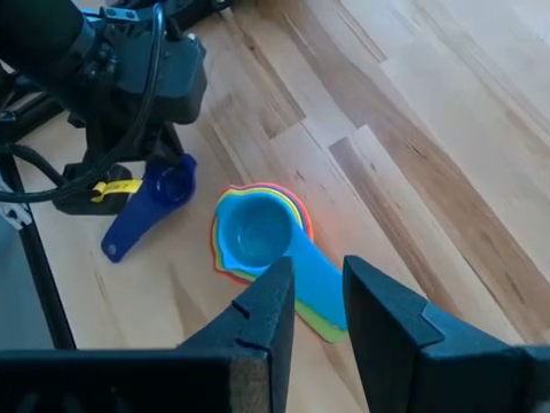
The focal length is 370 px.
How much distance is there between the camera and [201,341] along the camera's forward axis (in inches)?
2.39

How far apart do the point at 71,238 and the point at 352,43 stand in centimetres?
36.5

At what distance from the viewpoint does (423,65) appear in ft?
1.184

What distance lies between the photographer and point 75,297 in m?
0.387

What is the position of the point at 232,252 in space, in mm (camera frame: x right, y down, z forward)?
(-34, 37, 294)

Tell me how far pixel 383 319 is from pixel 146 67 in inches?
9.41

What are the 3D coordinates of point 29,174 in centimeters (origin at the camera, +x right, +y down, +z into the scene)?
(-28.9, -3.7, 44.1)

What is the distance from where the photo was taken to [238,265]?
28.4cm

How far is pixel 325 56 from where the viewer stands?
38.8cm

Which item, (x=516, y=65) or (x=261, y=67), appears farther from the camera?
(x=261, y=67)

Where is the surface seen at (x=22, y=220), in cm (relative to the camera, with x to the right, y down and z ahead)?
(-28.5, 1.6, 42.3)

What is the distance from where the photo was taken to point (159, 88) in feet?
0.826

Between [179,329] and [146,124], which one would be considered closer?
[146,124]

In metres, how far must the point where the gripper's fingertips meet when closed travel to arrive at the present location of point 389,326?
0.040

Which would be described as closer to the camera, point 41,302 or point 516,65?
point 516,65

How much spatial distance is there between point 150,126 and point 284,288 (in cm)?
24.9

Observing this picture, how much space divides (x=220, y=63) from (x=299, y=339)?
0.991 feet

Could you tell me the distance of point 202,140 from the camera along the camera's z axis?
39.8cm

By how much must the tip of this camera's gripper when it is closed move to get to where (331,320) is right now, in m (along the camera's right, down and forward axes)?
(0.027, 0.063, 0.156)

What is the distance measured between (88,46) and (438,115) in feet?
0.962

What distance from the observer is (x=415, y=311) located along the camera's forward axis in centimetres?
7.0

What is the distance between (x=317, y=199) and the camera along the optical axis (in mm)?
353

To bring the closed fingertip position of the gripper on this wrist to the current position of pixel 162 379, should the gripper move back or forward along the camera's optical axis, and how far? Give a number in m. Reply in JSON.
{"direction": "back", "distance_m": 0.074}

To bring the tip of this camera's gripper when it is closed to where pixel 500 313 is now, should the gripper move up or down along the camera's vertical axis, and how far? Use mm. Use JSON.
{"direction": "down", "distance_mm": 68}

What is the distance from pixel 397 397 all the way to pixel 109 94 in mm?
252

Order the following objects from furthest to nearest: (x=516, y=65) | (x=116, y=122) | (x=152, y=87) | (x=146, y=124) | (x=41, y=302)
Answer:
1. (x=41, y=302)
2. (x=516, y=65)
3. (x=146, y=124)
4. (x=116, y=122)
5. (x=152, y=87)

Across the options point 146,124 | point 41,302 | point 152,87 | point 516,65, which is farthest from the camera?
point 41,302
